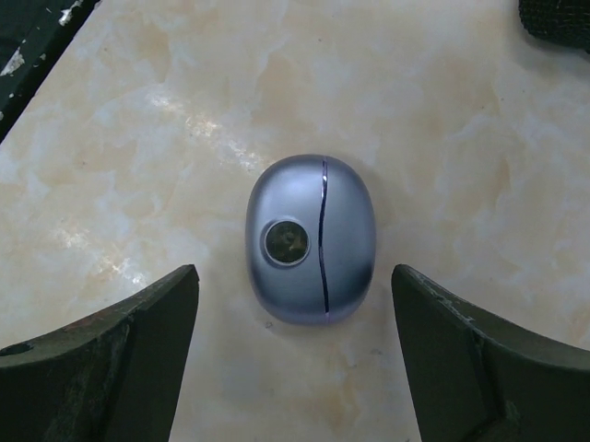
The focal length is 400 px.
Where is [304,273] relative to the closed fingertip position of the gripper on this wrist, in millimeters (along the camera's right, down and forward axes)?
(3, -3, -12)

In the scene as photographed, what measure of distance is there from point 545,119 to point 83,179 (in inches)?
7.63

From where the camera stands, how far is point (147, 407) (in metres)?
0.101

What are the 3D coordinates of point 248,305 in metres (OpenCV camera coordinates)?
(-0.019, 0.035, 0.165)

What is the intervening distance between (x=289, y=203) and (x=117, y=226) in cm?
7.8

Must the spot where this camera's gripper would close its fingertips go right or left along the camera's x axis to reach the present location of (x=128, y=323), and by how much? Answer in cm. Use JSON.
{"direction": "left", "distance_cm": 3.8}

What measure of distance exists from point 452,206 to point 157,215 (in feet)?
0.401

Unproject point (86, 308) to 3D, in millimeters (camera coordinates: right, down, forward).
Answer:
(-87, 36, 166)

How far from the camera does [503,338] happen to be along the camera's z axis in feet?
0.272

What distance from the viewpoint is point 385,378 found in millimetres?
164

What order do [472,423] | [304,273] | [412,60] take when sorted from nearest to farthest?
1. [472,423]
2. [304,273]
3. [412,60]

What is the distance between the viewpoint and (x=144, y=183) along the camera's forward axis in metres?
0.166

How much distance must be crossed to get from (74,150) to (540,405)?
6.97 inches

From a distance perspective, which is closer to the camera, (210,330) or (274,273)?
(274,273)

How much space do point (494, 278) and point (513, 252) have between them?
1.3cm

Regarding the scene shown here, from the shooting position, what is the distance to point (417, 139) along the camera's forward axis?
0.538 feet

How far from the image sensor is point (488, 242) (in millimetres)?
164

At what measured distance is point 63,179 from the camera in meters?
0.166

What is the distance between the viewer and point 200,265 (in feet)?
0.543

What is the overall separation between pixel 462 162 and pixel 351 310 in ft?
0.254

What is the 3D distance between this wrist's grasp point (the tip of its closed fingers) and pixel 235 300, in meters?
0.032

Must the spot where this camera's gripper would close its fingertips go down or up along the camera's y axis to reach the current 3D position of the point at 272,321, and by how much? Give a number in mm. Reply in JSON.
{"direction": "down", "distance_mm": 20}

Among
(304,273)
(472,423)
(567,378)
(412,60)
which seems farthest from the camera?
(412,60)

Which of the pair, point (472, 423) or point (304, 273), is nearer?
point (472, 423)

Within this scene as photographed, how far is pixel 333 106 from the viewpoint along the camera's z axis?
164 millimetres

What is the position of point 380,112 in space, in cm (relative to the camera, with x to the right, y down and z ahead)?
(3.5, -4.5, 16.4)

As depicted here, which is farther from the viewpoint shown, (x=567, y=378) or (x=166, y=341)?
(x=166, y=341)
